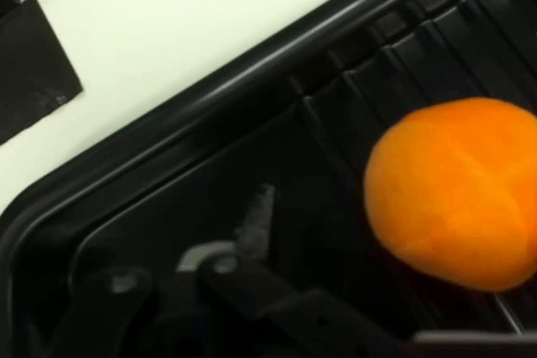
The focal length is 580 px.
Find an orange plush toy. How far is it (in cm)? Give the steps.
Position in the image: (467, 190)
Edge pixels: (437, 276), (496, 100)
Size in the image = sqrt((496 - 437)^2 + (276 - 100)^2) = 186 px
Actual size ≈ 5.1 cm
Distance = focal length * actual size / size in the image = 580 * 5.1 / 186 = 15.9 cm
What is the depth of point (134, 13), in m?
0.226
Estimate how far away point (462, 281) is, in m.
0.155
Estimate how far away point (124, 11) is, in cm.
22.7
